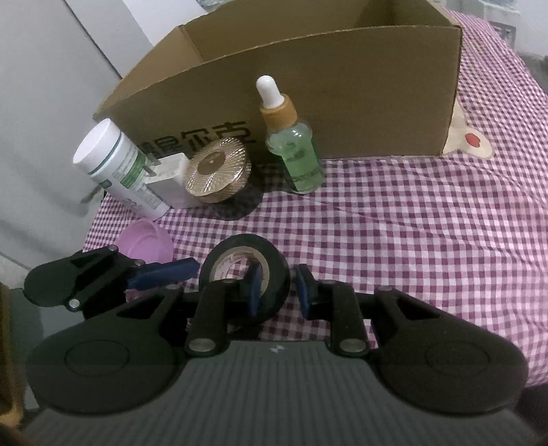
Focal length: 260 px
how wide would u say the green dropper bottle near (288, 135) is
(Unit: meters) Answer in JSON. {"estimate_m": 0.032}
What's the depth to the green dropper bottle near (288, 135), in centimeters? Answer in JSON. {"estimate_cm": 17.3}
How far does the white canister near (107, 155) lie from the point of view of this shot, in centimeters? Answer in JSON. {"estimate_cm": 18.8}
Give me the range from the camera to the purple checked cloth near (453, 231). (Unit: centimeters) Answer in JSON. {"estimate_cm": 15.6}
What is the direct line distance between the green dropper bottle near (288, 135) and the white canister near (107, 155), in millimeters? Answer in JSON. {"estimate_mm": 162}
